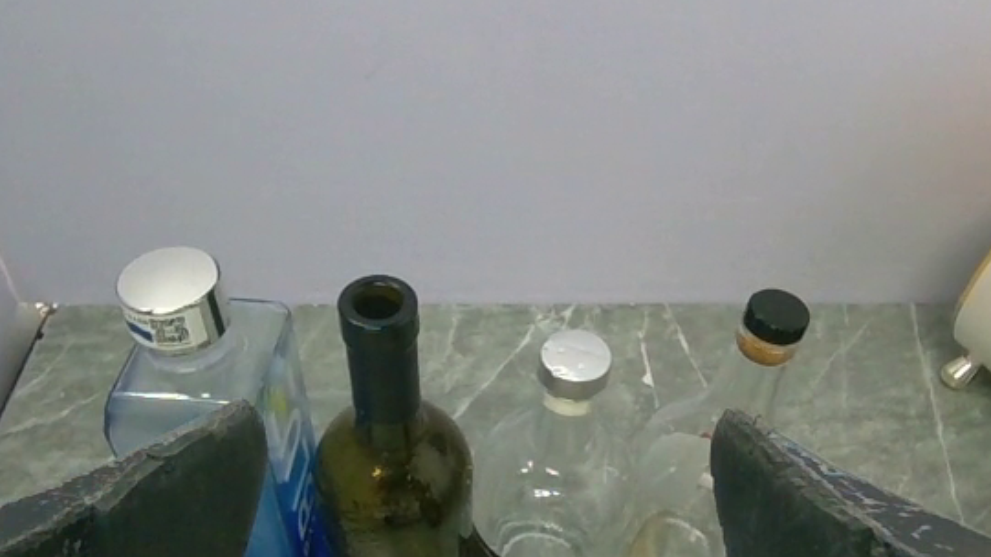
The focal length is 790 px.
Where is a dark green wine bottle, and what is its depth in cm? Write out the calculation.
Position in the image: (392, 477)
Endpoints: (315, 477), (469, 484)
Size in the image = sqrt((469 - 315)**2 + (484 - 477)**2) = 154 px
Real size ~ 6.9 cm
Distance from the camera = focal length * real size / size in the image = 790 * 6.9 / 154 = 35.4 cm
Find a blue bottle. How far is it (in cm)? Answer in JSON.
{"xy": [215, 354], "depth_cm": 27.7}
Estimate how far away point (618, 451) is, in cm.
42.2
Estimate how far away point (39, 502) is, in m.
0.094
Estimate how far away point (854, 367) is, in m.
0.687
